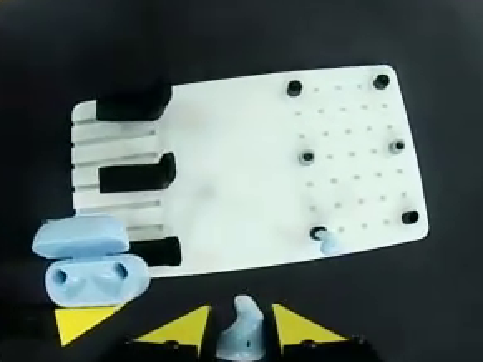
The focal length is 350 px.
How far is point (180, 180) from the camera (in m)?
0.277
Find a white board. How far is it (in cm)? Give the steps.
Location: (244, 203)
Endpoints: (234, 78), (258, 266)
Span in the image = sqrt((258 - 234)**2 + (266 - 78)**2) = 190 px
True span ~ 15.6 cm
Depth = focal length * true span / span in the image = 350 * 15.6 / 190 = 28.7 cm
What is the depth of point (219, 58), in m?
0.302
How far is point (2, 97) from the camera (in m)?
0.298
